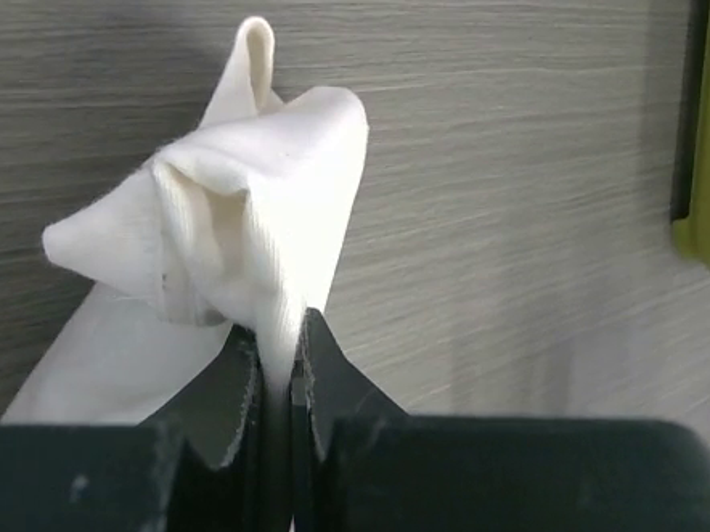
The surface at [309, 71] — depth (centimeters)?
Roughly 34 cm.
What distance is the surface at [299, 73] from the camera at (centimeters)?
Its depth is about 34 cm.
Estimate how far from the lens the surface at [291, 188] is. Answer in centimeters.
The camera is 14 cm from the surface at [291, 188].
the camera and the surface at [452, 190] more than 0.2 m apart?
Yes.
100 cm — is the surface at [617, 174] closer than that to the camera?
Yes.
